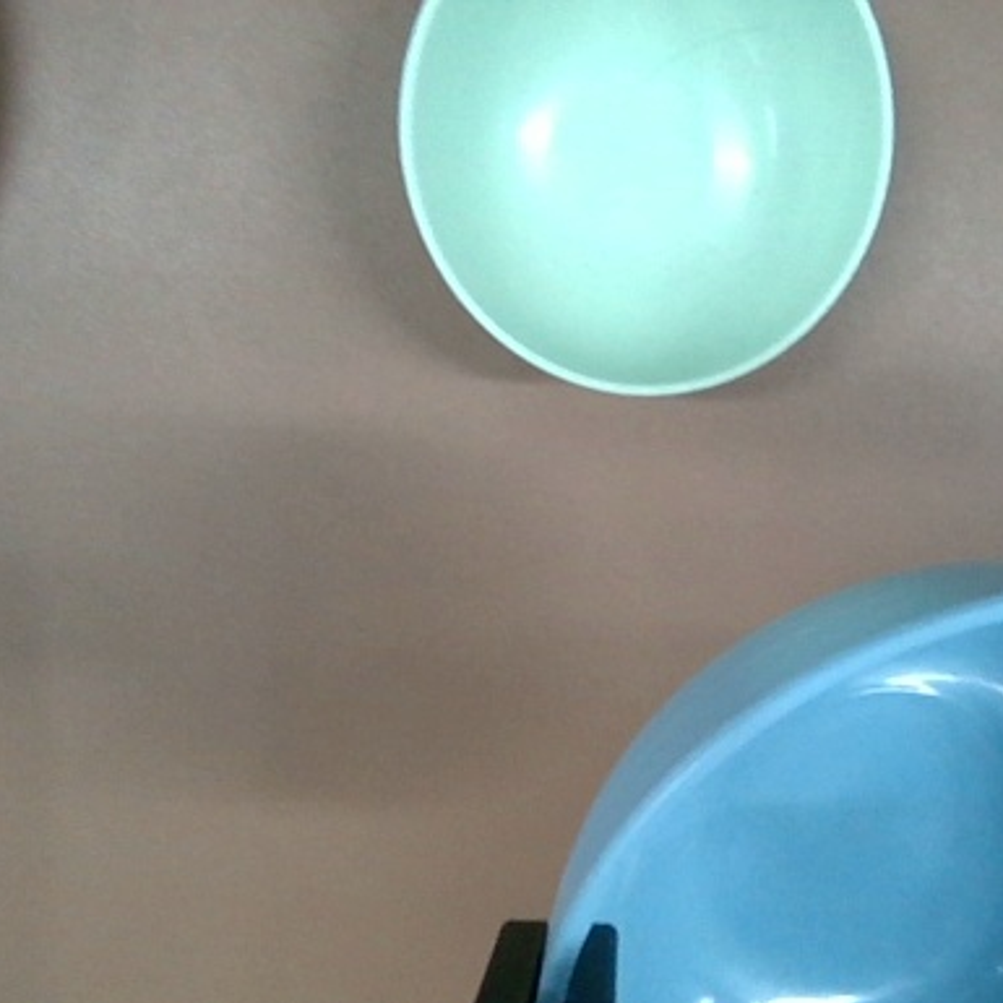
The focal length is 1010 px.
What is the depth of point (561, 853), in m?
0.41
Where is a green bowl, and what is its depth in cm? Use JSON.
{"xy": [647, 181], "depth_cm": 31.8}
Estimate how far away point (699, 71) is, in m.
0.30
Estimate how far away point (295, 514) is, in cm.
35.2
